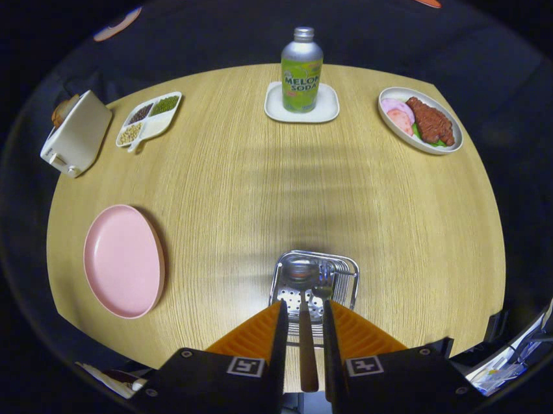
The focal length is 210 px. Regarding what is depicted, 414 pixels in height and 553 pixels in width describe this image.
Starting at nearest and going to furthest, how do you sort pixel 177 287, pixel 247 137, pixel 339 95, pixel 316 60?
pixel 316 60 < pixel 177 287 < pixel 247 137 < pixel 339 95

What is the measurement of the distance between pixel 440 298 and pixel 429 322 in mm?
46

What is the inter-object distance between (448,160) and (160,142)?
22.35 inches

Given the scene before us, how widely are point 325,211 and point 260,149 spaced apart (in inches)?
6.20

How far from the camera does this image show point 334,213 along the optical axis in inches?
11.31

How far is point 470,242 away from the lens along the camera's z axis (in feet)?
0.797

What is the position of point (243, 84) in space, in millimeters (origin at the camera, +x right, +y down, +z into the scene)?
(-89, -327, 417)

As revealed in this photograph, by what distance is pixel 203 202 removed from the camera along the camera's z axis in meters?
0.314

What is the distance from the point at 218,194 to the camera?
1.036 ft

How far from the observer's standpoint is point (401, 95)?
0.347m

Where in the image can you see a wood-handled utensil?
[307, 346]

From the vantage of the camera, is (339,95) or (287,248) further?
(339,95)

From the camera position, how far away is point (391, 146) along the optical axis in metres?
0.321

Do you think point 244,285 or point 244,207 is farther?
point 244,207

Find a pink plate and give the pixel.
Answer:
[123, 260]

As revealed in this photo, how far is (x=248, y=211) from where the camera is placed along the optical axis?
11.85 inches

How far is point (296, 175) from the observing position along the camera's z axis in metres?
0.315

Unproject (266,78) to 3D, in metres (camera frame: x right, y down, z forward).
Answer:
(-0.038, -0.353, 0.421)

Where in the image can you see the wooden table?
(405, 236)

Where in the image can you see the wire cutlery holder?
(314, 281)

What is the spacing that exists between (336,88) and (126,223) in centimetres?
51.3
